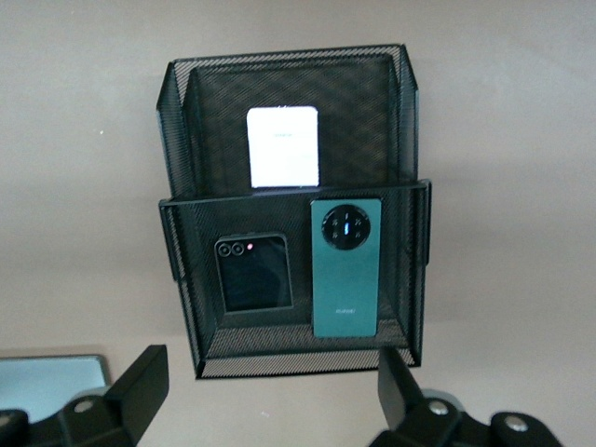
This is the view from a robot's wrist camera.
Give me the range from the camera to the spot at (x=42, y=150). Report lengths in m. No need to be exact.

0.47 m

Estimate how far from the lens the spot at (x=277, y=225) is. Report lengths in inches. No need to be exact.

14 in

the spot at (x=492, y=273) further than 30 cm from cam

yep

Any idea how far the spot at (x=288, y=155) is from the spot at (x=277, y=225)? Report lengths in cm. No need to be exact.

8 cm

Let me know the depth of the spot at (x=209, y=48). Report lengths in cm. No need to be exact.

44 cm

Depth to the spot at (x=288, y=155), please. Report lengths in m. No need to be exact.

0.39 m

